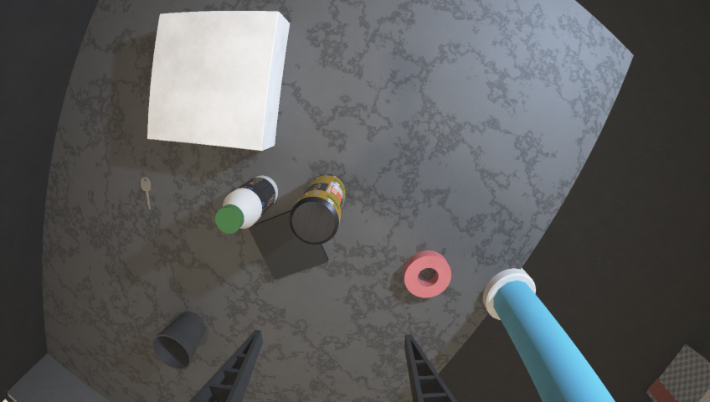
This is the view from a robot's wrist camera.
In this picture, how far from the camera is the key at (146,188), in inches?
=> The camera is 19.2 inches from the key at (146,188).
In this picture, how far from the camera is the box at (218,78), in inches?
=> The camera is 15.1 inches from the box at (218,78).
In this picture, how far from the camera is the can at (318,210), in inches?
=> The camera is 13.8 inches from the can at (318,210).
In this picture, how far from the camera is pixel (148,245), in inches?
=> The camera is 20.4 inches from pixel (148,245).
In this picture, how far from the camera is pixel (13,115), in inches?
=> The camera is 13.5 inches from pixel (13,115).
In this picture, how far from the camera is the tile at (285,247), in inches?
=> The camera is 19.6 inches from the tile at (285,247).
